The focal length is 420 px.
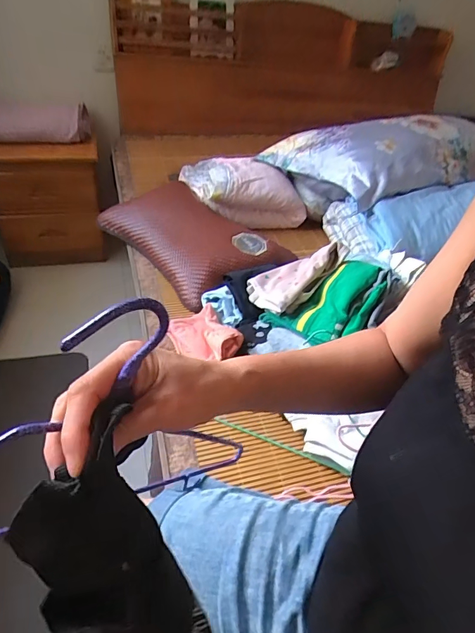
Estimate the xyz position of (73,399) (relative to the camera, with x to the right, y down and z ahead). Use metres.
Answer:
(-0.091, 0.046, 0.233)

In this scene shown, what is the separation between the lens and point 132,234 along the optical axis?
1059mm

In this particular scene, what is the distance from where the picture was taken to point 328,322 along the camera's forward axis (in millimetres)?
705

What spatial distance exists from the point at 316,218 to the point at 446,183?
0.342m

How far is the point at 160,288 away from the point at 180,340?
0.942ft

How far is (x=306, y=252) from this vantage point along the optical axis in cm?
116.8

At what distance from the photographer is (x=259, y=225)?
119.6 cm

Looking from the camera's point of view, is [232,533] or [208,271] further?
[208,271]

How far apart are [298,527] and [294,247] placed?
0.808 m

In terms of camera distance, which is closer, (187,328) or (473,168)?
(187,328)

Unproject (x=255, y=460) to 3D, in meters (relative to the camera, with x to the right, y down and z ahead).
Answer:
(0.028, 0.225, 0.653)

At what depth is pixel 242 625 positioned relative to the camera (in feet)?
1.400

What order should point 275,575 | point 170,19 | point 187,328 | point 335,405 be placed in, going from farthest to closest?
point 170,19 > point 187,328 > point 275,575 > point 335,405

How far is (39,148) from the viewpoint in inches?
58.30

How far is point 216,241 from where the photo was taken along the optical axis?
3.613 feet

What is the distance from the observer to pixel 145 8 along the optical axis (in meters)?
1.759

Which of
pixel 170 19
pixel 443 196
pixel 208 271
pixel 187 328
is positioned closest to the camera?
pixel 187 328

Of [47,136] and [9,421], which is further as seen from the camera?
[47,136]

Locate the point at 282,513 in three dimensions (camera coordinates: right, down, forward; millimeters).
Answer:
(53, 233, 494)

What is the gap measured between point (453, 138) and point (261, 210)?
1.826 feet

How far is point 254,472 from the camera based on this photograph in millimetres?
645

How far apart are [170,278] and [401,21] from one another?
2059 millimetres

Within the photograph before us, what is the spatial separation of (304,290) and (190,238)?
43.2cm
